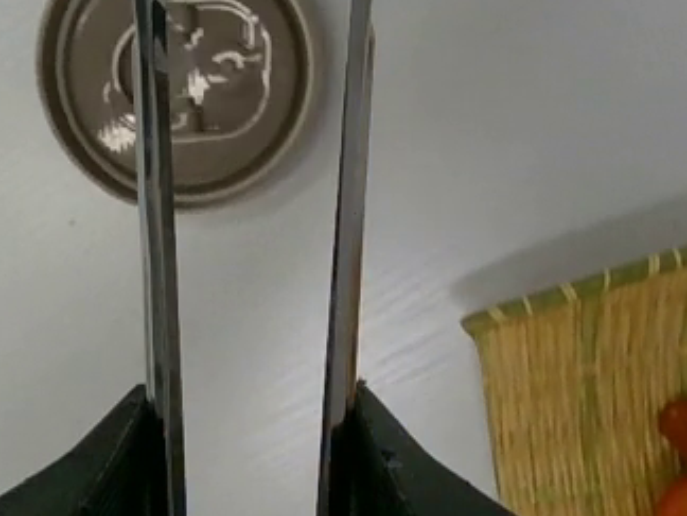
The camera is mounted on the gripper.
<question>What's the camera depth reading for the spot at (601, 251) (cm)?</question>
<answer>35.9</answer>
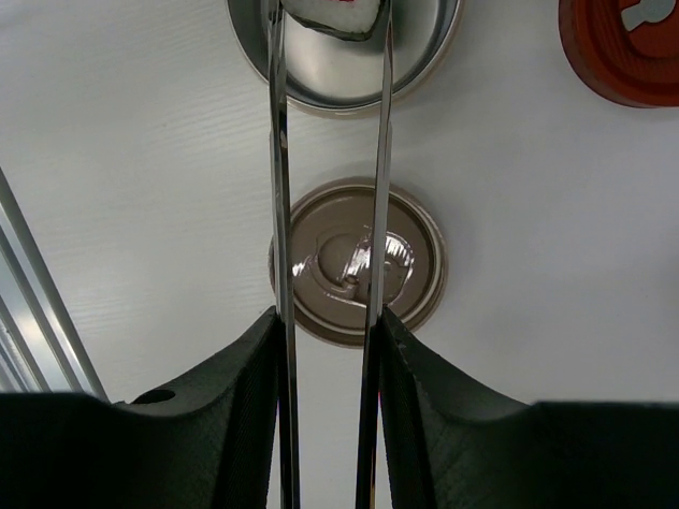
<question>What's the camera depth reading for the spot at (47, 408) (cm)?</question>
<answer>3.3</answer>
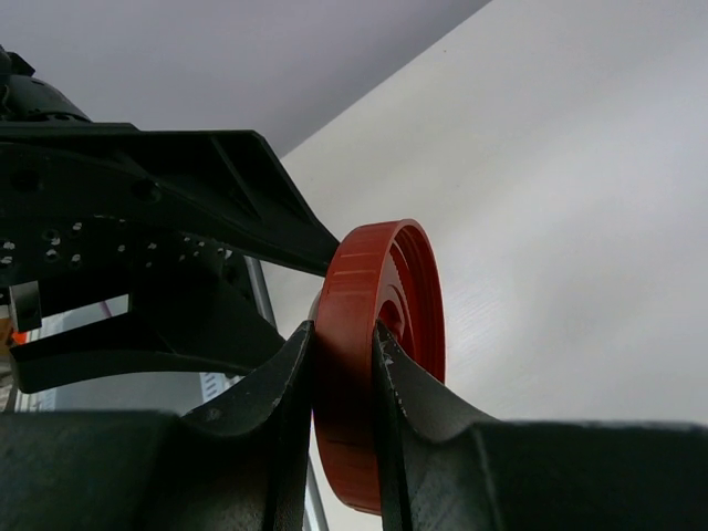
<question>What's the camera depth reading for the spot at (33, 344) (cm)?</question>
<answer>17.4</answer>
